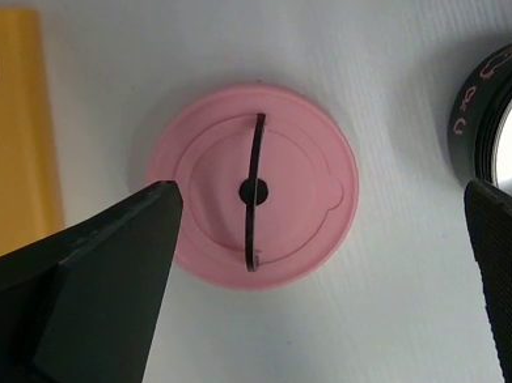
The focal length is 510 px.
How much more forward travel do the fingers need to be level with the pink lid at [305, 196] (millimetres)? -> That'd be 80 mm.
